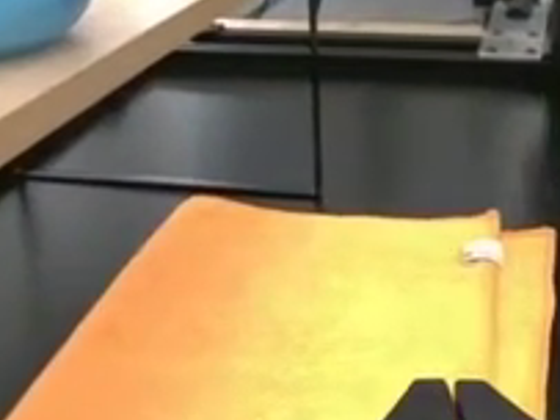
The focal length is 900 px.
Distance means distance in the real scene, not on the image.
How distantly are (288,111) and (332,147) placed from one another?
0.080m

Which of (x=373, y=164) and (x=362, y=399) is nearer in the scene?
(x=362, y=399)

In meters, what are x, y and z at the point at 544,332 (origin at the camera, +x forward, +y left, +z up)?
(0.373, -0.114, -0.053)

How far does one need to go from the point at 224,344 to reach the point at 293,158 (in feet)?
0.735

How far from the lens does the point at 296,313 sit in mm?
401

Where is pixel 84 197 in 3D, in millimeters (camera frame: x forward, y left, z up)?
(554, 116, 6)

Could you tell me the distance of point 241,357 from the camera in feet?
1.228

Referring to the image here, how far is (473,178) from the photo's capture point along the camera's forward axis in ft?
1.769

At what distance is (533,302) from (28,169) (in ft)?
1.136

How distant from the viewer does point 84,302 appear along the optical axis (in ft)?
1.443

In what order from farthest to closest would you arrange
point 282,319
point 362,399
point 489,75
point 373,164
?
point 489,75 > point 373,164 > point 282,319 > point 362,399

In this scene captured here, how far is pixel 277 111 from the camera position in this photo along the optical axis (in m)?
0.666

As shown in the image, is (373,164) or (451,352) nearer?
(451,352)

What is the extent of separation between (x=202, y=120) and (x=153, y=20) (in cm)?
34.0

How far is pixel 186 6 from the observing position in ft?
1.131

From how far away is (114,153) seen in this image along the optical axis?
61.2 centimetres

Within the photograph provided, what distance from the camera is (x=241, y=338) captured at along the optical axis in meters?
0.387

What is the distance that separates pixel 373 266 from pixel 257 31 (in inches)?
17.22

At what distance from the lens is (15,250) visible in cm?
49.6

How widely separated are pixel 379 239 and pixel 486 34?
14.57 inches

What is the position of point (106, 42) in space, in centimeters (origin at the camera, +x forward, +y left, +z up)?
(29.9, 5.5, 5.3)

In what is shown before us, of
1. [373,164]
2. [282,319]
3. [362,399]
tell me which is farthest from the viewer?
[373,164]
